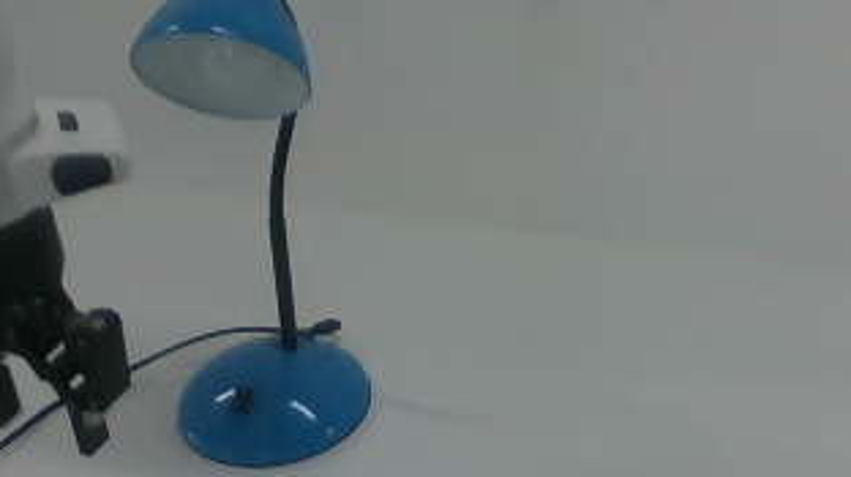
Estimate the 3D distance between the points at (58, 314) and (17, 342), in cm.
3.0
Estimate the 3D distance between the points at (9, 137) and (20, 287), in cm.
9.3
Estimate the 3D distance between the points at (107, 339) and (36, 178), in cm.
10.8
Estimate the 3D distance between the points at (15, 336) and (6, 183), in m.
0.109
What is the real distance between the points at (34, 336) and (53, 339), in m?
0.012
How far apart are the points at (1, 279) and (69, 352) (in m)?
0.082
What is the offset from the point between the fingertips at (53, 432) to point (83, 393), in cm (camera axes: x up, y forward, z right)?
2.7, -5.4, 2.7
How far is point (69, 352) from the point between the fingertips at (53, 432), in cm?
7.3
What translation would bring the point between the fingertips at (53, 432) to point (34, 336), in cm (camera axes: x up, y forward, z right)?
6.1, -7.2, 0.2
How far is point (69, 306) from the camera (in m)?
0.942
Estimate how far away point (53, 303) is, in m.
0.932
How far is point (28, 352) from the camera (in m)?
0.949
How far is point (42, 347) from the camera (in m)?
0.950
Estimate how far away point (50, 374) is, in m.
0.951
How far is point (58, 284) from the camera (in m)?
0.934
